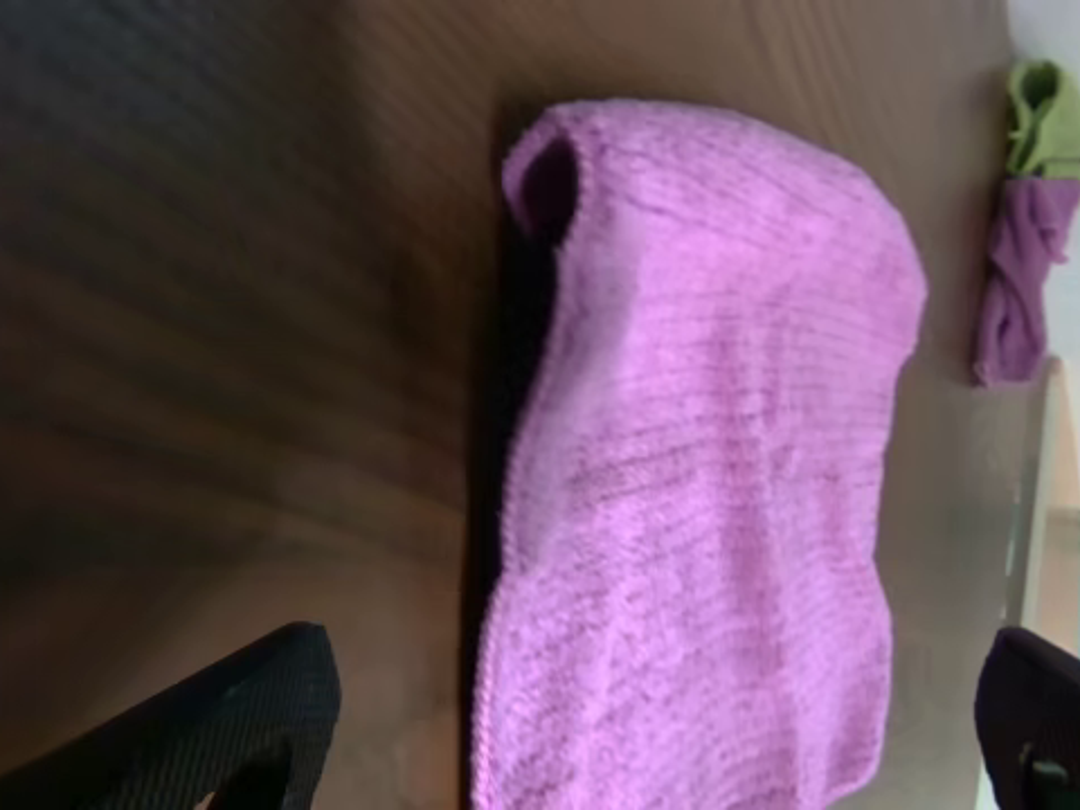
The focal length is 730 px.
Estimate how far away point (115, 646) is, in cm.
10.0
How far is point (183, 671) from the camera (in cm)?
10.8
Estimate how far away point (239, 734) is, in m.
0.075
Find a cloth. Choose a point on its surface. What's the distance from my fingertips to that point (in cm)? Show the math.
Where the fingertips would meet: at (643, 665), depth ≈ 9.5 cm
Cloth: at (1033, 214), depth ≈ 59.6 cm
Ahead = object depth - fingertip depth = 59.6 - 9.5 = 50.1 cm
Right of the fingertips ≈ 31.5 cm
Down from the fingertips ≈ -19.2 cm
Straight-line distance = √(ahead² + right² + down²) = √(50.1² + 31.5² + (-19.2)²) = 62.2 cm
